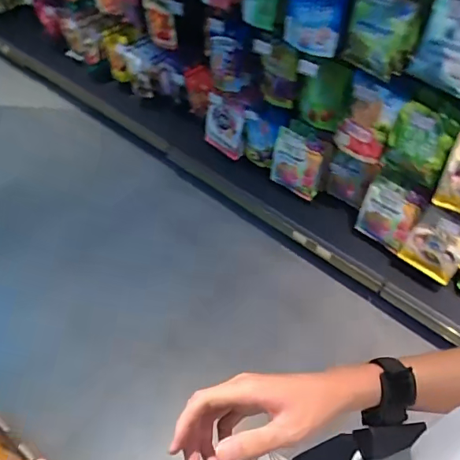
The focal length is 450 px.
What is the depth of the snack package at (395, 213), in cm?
163.1
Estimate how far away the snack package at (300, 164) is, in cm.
181.4
